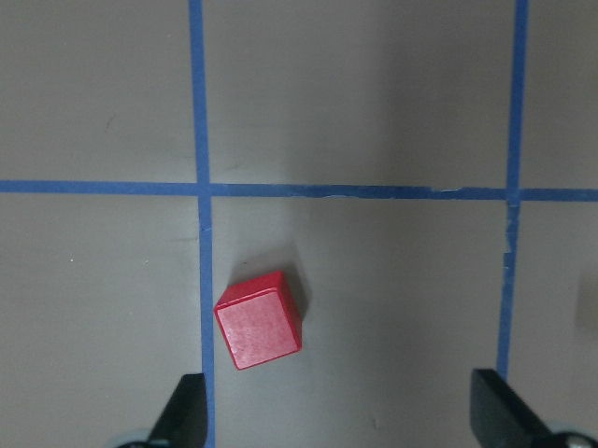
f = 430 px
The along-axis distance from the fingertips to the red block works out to 137 mm.
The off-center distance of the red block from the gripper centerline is 43 mm left.
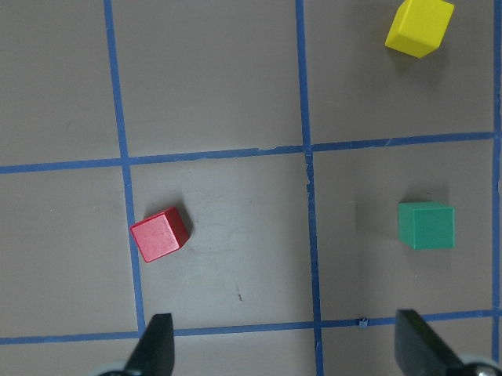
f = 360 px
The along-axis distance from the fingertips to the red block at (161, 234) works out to 275 mm.
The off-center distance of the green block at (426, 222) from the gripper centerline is 189 mm right.
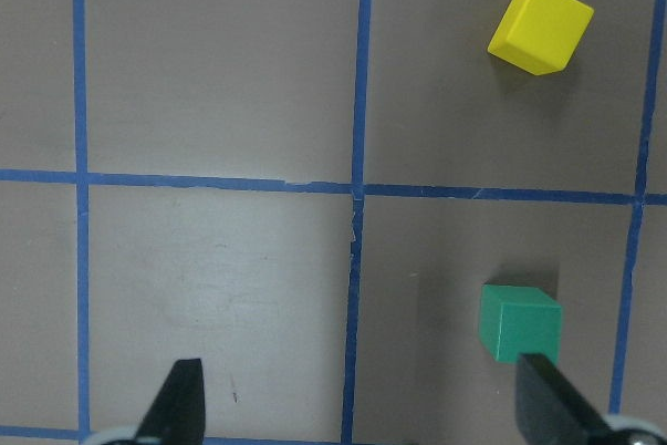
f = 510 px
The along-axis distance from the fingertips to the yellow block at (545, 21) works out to 238 mm.
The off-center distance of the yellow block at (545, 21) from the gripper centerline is 155 mm right.
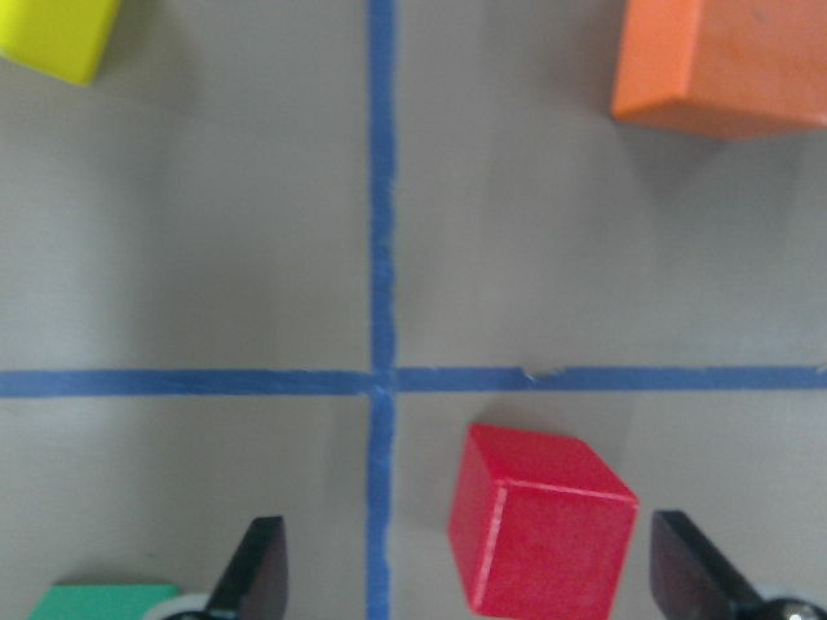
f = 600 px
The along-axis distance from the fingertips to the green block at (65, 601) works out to 53 mm.
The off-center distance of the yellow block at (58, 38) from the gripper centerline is 114 mm left.
